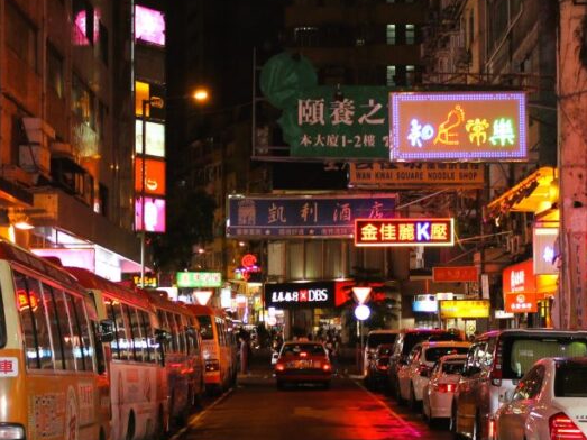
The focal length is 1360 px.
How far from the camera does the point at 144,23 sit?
65.8m

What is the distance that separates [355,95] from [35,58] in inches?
665

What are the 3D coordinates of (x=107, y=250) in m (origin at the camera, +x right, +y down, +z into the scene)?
(-6.23, 1.03, 45.52)

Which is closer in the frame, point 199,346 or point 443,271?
point 199,346

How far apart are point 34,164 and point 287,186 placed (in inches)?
566

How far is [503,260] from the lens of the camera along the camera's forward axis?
2008 inches

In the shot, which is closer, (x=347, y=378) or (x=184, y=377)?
(x=184, y=377)

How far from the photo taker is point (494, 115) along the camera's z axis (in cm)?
2395

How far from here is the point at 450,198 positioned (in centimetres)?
5139

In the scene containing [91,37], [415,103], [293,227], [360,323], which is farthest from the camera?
[360,323]

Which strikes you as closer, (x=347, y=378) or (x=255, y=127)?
(x=255, y=127)

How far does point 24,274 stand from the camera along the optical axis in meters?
11.7

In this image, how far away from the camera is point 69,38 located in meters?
45.2

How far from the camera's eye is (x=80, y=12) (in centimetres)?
4857

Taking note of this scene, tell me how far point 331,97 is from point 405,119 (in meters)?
1.61

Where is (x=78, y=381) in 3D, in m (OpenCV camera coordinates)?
(-2.12, 1.58, 13.38)

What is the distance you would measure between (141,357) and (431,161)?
6.67 metres

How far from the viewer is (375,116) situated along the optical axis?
2461 centimetres

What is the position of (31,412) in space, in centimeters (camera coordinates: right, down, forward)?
(-211, 155, 1098)

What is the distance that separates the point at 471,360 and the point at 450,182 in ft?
42.8

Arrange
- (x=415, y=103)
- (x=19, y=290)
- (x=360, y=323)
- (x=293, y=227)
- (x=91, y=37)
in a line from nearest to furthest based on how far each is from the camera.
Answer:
(x=19, y=290)
(x=415, y=103)
(x=293, y=227)
(x=91, y=37)
(x=360, y=323)

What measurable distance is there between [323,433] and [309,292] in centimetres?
4833

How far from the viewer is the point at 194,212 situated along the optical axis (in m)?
78.6
